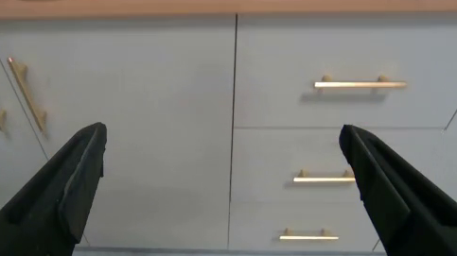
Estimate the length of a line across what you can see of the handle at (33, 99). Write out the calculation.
Actual size ≈ 12.5 cm
Edges: (14, 59), (46, 126)
Size in pixels = √((46 - 14)² + (126 - 59)²) = 74 px
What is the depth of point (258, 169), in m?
0.602
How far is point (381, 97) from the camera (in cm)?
48.8
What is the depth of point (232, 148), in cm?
56.9
